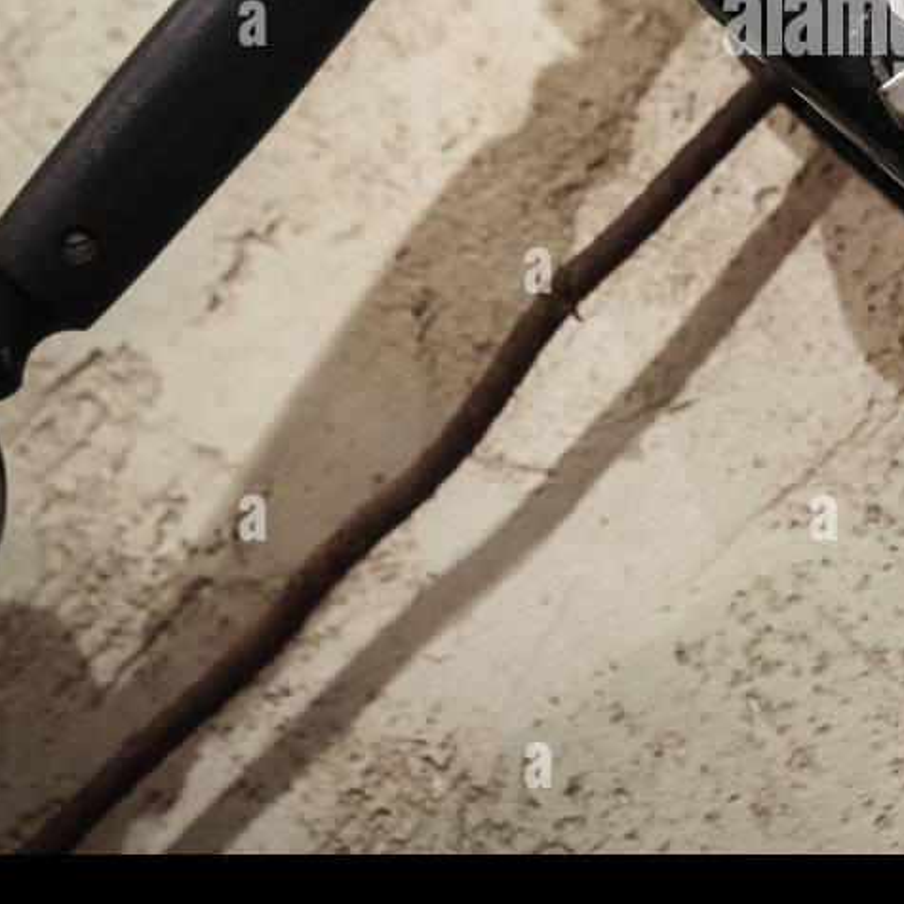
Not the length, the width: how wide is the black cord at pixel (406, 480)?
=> Around 0.7 centimeters
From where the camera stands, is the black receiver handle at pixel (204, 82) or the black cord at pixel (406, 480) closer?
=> The black receiver handle
